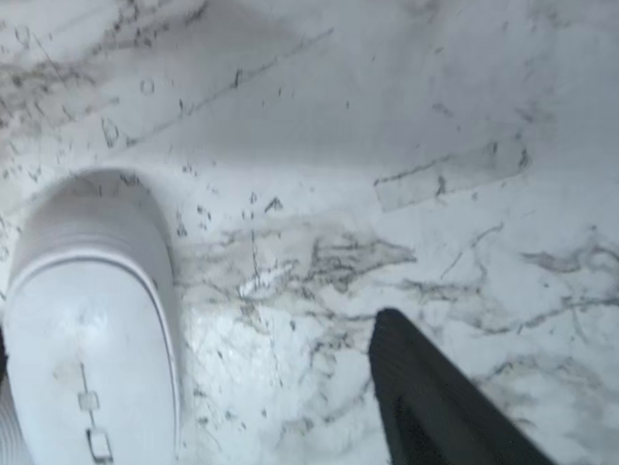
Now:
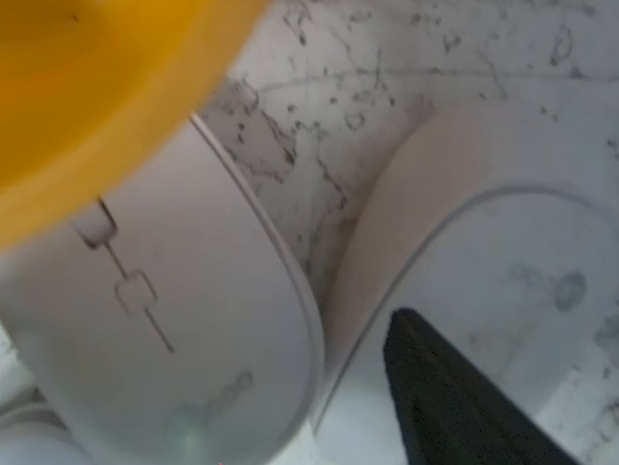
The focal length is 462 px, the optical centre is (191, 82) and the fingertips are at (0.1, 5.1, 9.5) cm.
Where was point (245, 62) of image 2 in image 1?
out of view
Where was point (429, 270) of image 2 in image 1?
[13, 349]
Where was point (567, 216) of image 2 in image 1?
[69, 274]
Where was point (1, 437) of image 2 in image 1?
out of view
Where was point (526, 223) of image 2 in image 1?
[48, 292]
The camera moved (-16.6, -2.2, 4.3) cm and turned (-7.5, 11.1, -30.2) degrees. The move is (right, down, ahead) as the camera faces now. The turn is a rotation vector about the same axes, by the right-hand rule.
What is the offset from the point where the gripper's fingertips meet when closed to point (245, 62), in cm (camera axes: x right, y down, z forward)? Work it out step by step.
In image 1: out of view, so can't triangulate
Depth by eye ≈ 11.7 cm
Right of the camera = (x − centre x) × depth ÷ focal length = (245 − 191) × 11.7 ÷ 462 = 1.4 cm
Down from the camera = (y − centre y) × depth ÷ focal length = (62 − 82) × 11.7 ÷ 462 = -0.5 cm
From the fingertips = (right, down, depth) − fingertips = (1.4, -0.5, 11.7) − (0.1, 5.1, 9.5) = (1.3, -5.6, 2.2) cm
Would closing now pinch that exact spot? no
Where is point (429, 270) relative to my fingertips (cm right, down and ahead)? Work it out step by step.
In image 1: (13, 349)
Lens distortion: small
Corrected for the turn = (13, 349) rotated by (7.5, -11.1, 30.2) degrees = (-191, 149)
Shift in x = -191 − 429 = -620 px
Pixels from centre = -191 − 191 = -382 px
Depth = (focal length × move right − pixels from centre × move ahead) ÷ shift = (462 × (-16.6) − (-382) × 4.3) ÷ (-620) = (-7669.2 − (-1642.6)) ÷ (-620) = -6026.6 ÷ (-620) = 9.7 cm
Right of the camera ≈ 5.0 cm
Down from the camera ≈ 3.7 cm
From the fingertips = (right, down, depth) − fingertips = (5.0, 3.7, 9.7) − (0.1, 5.1, 9.5) = (4.9, -1.4, 0.2) cm
Would closing now pinch that exact spot? maybe
